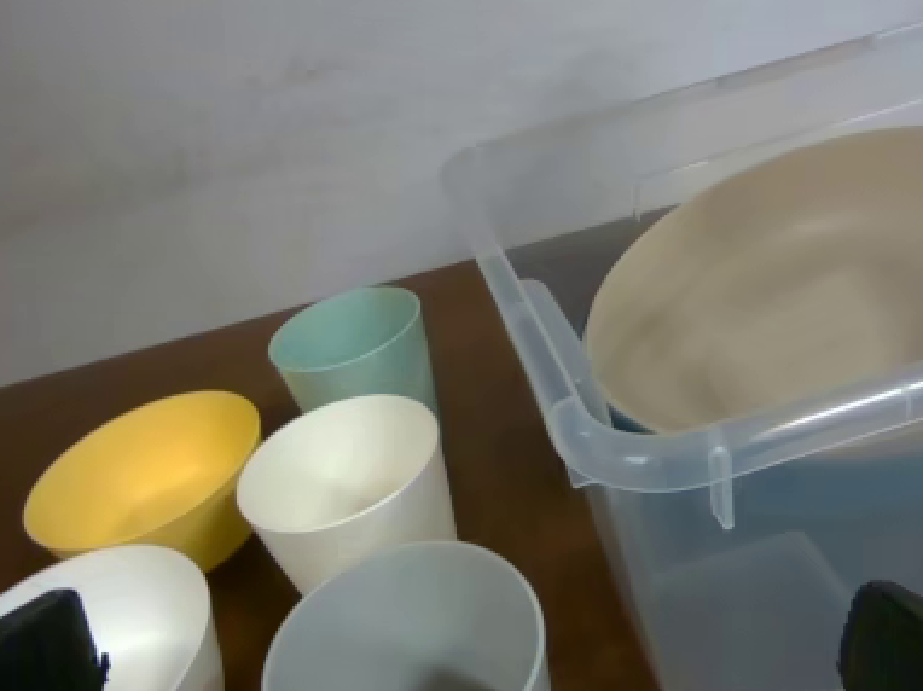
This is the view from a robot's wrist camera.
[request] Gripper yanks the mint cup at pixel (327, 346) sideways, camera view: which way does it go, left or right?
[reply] right
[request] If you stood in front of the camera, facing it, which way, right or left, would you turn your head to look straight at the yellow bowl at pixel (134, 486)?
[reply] right
